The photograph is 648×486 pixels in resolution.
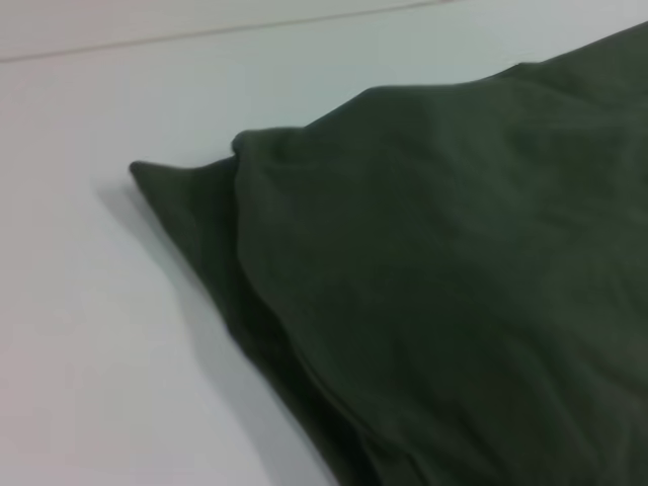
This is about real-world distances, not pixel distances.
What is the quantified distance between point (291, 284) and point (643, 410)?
132 mm

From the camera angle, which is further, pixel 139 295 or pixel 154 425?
pixel 139 295

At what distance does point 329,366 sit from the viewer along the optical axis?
0.222 metres

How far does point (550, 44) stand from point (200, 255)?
308mm

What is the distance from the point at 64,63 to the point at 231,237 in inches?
6.24

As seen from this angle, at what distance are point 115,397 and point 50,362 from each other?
2.7 centimetres

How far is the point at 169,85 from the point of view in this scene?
1.105 ft

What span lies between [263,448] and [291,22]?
11.46 inches

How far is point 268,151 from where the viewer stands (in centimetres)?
28.5

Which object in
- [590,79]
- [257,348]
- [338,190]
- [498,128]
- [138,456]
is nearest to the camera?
[138,456]

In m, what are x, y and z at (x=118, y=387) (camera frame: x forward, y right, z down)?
(0.212, -0.067, 0.048)

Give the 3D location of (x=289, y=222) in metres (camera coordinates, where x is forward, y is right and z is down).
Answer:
(0.259, -0.012, -0.010)

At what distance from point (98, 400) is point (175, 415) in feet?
0.085

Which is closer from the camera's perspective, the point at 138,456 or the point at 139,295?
the point at 138,456

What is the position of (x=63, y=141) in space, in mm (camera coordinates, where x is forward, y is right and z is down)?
(295, -120, -50)

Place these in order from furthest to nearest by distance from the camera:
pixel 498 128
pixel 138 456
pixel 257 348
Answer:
pixel 498 128 > pixel 257 348 > pixel 138 456

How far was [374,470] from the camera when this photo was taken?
205 millimetres

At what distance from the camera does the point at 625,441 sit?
0.209 meters

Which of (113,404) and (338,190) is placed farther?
(338,190)

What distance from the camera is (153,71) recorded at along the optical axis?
1.128ft

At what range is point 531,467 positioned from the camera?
204mm

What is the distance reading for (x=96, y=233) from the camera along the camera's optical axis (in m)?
0.258

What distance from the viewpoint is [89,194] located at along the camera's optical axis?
0.894ft
